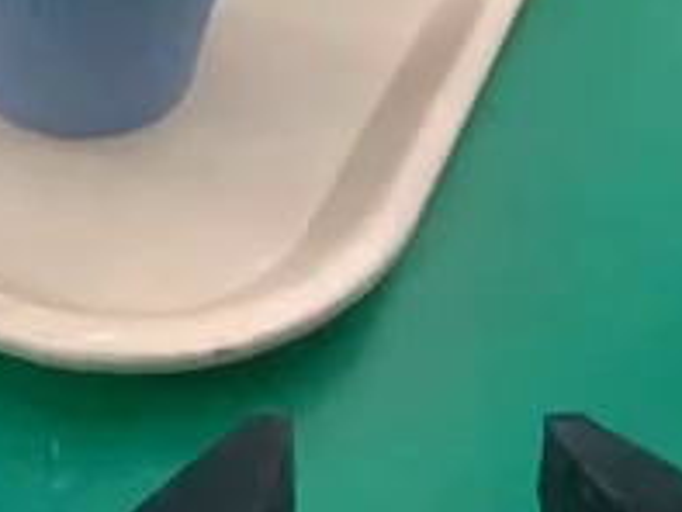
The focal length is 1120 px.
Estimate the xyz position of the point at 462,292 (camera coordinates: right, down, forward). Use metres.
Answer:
(0.027, 0.008, 0.253)

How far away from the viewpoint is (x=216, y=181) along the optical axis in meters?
0.254

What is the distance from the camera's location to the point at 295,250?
24.6 centimetres

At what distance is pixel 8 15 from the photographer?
22.2 cm

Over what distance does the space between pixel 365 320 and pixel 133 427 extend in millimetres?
55

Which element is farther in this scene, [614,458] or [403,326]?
[403,326]

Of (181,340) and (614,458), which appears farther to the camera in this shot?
(181,340)

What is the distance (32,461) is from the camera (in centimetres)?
21.3

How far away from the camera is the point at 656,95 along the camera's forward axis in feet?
0.988

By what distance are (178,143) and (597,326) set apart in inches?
4.11

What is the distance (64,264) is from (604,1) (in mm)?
173

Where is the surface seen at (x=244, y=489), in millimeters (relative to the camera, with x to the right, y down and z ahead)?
(-7, 18, 85)

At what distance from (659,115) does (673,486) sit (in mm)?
223

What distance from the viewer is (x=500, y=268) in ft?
0.851

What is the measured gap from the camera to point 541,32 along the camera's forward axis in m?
0.307

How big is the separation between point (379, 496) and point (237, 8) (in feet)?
0.434

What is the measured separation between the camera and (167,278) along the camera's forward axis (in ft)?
0.780

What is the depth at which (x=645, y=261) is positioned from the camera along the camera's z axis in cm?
26.9

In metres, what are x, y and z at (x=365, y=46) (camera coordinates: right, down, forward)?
(0.006, -0.053, 0.287)

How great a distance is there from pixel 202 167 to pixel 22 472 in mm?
81
